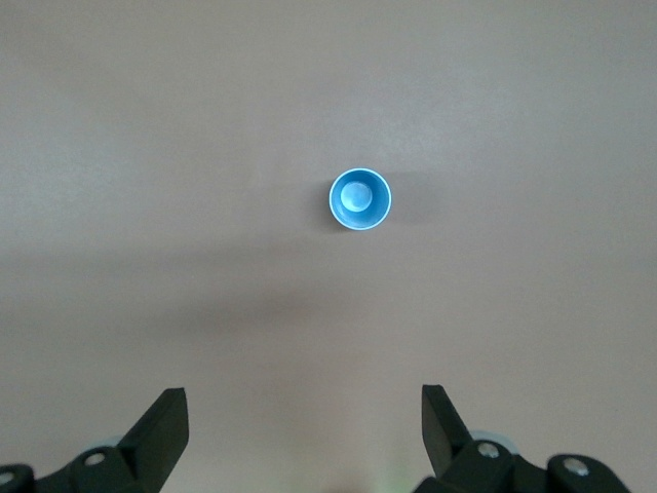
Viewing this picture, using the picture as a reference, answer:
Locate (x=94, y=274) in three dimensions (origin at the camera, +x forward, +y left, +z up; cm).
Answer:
(64.2, 38.5, -4.3)

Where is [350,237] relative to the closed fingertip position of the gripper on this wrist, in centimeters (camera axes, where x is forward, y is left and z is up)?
(45.6, -4.1, 7.6)

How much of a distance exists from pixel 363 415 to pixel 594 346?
39.2 cm

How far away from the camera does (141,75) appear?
0.587 meters

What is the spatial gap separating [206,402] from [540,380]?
0.559m

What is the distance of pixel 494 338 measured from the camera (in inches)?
25.16

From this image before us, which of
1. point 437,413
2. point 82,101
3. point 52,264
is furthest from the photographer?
point 52,264

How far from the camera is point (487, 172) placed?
0.595 metres

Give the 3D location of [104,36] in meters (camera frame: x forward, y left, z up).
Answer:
(0.579, 0.334, 0.311)

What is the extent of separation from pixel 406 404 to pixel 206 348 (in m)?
0.345

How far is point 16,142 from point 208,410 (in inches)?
20.72

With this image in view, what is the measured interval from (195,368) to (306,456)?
0.246 m

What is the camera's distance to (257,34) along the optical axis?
571 millimetres

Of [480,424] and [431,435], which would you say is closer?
[431,435]

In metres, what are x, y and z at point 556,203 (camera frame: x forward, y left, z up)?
(0.599, -0.343, 0.067)

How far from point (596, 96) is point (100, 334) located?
858 mm

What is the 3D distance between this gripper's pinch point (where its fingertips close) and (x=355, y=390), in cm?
53.2

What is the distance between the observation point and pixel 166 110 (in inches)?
23.40

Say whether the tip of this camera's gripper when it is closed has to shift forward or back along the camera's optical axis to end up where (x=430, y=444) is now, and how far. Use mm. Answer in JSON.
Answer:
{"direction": "back", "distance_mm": 31}

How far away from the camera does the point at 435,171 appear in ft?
1.961

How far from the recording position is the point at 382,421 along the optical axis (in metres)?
0.671

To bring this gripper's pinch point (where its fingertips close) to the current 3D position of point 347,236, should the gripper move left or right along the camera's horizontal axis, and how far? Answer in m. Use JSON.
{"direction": "right", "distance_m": 0.036}

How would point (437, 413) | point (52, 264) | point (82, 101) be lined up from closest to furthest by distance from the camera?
point (437, 413), point (82, 101), point (52, 264)

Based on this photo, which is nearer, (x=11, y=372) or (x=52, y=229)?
(x=52, y=229)

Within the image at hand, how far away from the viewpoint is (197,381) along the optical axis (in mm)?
668

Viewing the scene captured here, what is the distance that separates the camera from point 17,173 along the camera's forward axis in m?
0.618

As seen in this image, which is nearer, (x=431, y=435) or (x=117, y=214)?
(x=431, y=435)
